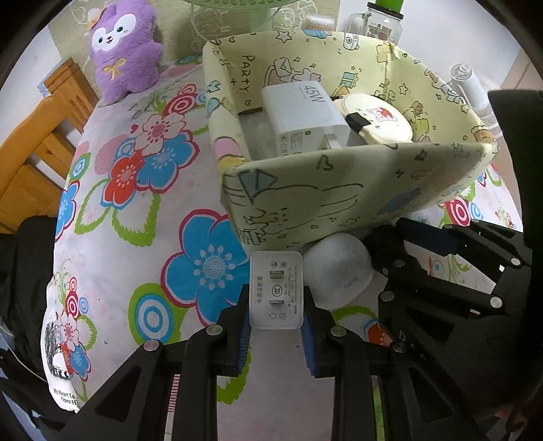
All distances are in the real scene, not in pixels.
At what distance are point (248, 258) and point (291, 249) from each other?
31 mm

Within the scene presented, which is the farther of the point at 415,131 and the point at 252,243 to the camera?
the point at 415,131

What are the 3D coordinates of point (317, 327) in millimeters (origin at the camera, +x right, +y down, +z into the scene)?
(18, 38, 80)

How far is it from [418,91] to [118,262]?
1.054 ft

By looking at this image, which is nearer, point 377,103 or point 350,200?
point 350,200

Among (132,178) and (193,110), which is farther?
(193,110)

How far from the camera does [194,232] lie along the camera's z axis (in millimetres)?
154

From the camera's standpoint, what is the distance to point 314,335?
2.94 inches

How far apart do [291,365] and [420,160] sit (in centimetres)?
14.2

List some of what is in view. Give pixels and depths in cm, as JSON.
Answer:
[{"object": "white plug", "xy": [276, 291], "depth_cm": 9.7}]

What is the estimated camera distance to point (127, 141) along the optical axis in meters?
0.19

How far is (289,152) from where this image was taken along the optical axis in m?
0.12

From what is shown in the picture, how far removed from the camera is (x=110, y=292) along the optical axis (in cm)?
13.7

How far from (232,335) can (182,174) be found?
0.502 feet

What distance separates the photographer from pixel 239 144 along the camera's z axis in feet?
0.22

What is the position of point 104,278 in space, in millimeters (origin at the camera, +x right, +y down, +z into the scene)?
(-154, 38, 140)

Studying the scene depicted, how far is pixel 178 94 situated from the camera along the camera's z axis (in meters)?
0.22

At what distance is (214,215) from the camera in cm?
15.9
